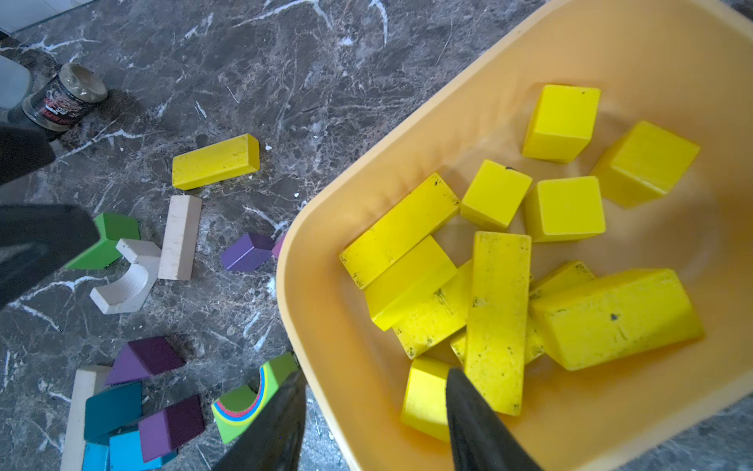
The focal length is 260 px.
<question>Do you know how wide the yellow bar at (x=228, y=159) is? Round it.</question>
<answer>I'd put it at 0.03 m.</answer>
